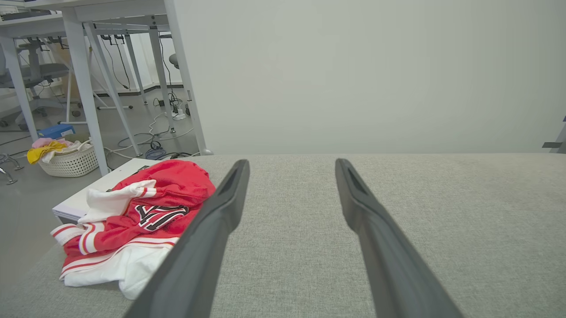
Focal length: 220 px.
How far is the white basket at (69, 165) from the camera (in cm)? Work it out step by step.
Real size ≈ 13.0 cm
Edge pixels: (65, 153), (74, 177)
Apparent size = √((74 - 65)² + (177 - 153)²) = 26 px
Depth = focal length × real size / apparent size = 220 × 13.0 / 26 = 110.0 cm
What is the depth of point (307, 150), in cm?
73.5
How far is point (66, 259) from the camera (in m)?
0.258
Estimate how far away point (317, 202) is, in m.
0.329
